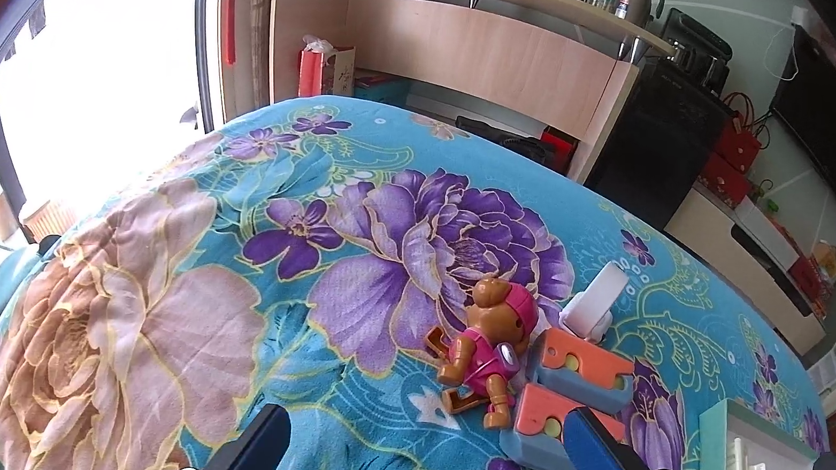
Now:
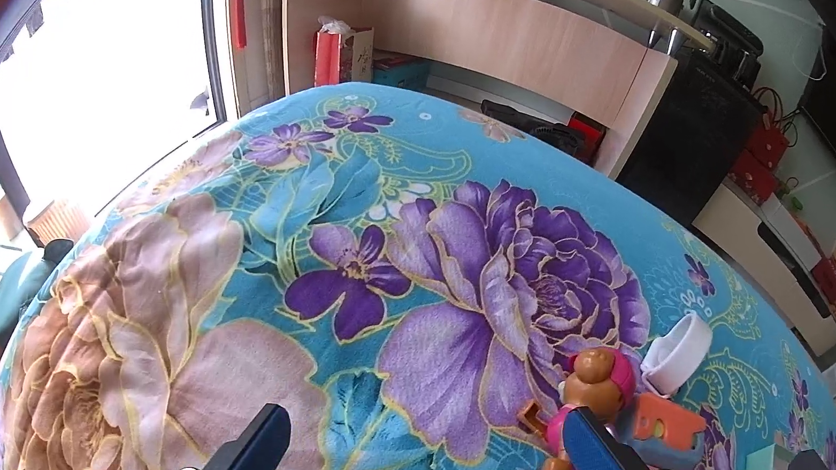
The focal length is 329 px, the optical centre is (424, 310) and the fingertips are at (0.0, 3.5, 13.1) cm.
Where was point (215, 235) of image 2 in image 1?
[194, 207]
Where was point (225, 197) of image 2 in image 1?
[206, 181]
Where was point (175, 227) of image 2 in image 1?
[164, 202]
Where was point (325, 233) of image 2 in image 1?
[279, 204]
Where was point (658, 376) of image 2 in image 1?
[572, 317]
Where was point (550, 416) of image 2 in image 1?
[451, 340]
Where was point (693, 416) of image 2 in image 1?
[619, 360]
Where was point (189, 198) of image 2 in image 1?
[176, 181]
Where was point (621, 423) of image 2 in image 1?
[532, 354]
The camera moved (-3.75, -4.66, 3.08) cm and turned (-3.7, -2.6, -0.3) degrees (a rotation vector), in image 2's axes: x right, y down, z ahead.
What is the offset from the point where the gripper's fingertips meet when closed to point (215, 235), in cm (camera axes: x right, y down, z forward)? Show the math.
Same point in image 1: (194, 207)
Lens distortion: too large to triangulate
Depth by eye: about 16.8 cm
Right of the camera: about -12.8 cm
Down from the camera: about -4.6 cm
Offset = (right, down, depth) - fingertips = (-12.8, -4.6, 16.8) - (0.0, 3.5, 13.1) = (-12.8, -8.1, 3.7) cm
Between the fingers? no
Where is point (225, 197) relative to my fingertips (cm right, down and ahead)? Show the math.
Same point in image 1: (206, 181)
Lens distortion: too large to triangulate
Depth by eye: about 18.8 cm
Right of the camera: about -13.8 cm
Down from the camera: about -7.9 cm
Offset = (right, down, depth) - fingertips = (-13.8, -7.9, 18.8) - (0.0, 3.5, 13.1) = (-13.8, -11.4, 5.7) cm
Between the fingers? no
